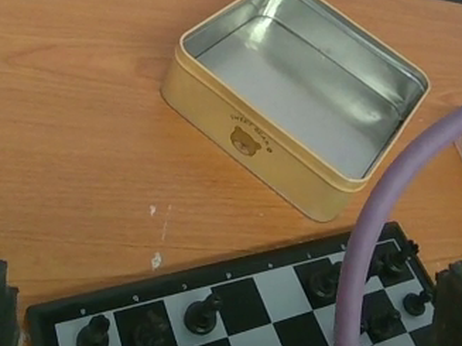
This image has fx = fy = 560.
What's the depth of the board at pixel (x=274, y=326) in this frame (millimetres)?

344

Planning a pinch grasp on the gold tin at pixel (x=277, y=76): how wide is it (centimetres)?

20.3

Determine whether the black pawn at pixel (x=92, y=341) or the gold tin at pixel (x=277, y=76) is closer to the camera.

black pawn

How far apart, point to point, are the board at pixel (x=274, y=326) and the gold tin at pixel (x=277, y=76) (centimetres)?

24.7

